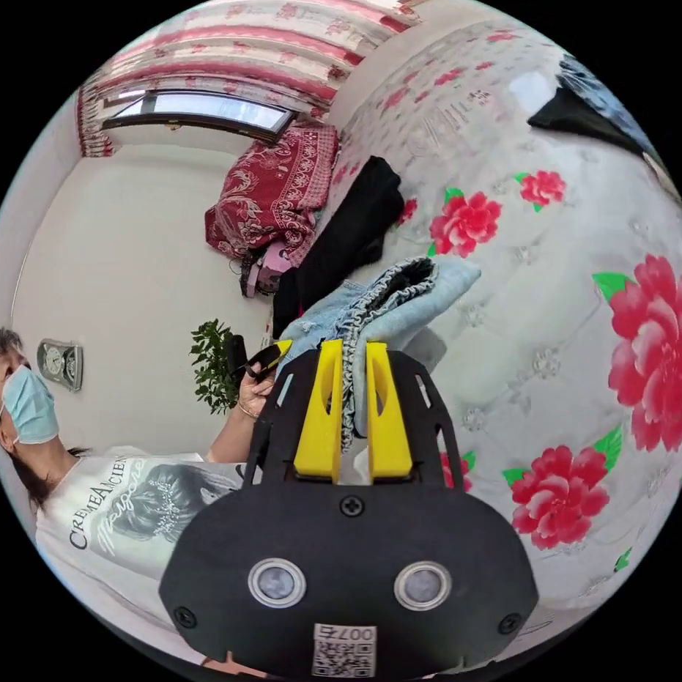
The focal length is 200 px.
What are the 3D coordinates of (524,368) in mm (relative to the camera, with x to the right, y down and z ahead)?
(262, 38, 221)

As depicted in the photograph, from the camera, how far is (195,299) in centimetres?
139.3

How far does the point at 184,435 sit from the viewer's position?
126.1 cm

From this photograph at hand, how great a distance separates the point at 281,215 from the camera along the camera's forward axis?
109.7cm

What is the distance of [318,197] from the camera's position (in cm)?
116.8

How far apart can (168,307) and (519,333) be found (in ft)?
6.399

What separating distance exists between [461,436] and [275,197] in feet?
4.869

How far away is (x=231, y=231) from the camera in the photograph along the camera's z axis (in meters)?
1.194

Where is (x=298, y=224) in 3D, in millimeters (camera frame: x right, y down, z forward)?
(-263, -714, 1140)

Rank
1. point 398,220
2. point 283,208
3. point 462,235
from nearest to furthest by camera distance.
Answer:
point 462,235, point 398,220, point 283,208

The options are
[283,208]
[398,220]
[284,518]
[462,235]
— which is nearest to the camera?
[284,518]

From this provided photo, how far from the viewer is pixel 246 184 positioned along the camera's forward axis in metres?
1.052

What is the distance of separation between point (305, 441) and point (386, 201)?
64.3 cm

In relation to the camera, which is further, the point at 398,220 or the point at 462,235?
the point at 398,220

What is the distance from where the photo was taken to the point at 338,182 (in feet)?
3.515

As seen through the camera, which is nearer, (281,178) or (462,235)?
(462,235)

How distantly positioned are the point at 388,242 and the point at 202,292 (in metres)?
1.518

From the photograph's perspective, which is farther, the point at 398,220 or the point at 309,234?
the point at 309,234

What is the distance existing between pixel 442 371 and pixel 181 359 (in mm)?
1732

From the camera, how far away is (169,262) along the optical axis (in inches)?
50.29

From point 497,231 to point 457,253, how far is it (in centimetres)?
9.3

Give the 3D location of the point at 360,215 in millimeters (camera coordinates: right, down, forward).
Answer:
(61, -402, 587)

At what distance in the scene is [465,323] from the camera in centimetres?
32.2
